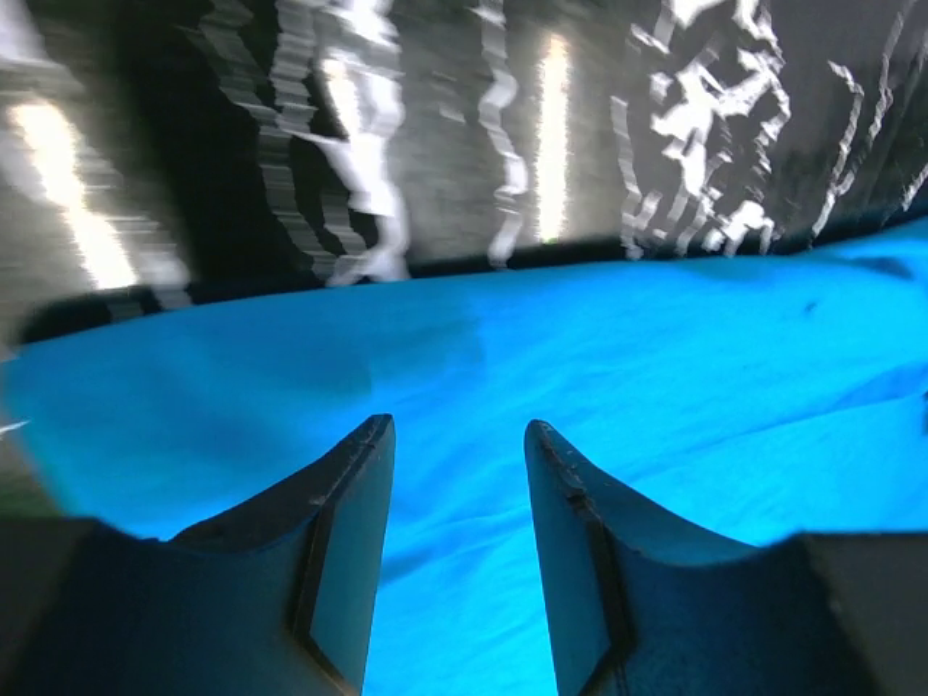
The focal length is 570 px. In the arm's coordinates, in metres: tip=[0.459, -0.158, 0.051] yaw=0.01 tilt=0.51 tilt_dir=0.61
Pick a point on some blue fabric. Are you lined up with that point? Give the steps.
Blue fabric: pixel (748, 390)
Going straight down, the gripper lands at: (427, 380)
Gap right in the picture ≈ 0.142 m
Gap up in the picture ≈ -0.043 m
Picture right, in the arm's axes = (cos(yaw), sin(yaw)) = (cos(0.01), sin(0.01)) = (1.000, 0.010)
Picture up, in the arm's axes = (-sin(yaw), cos(yaw)) = (-0.010, 1.000)
Move = gap right × picture right + gap up × picture up = 0.142 × (1.000, 0.010) + (-0.043) × (-0.010, 1.000) = (0.142, -0.042) m
Goal = tip + move = (0.459, -0.158) + (0.142, -0.042) = (0.601, -0.200) m
Distance to move = √(0.142² + (-0.042)²) = 0.148 m
Lined up (within 0.02 m)? 0.148 ≥ 0.02, so no
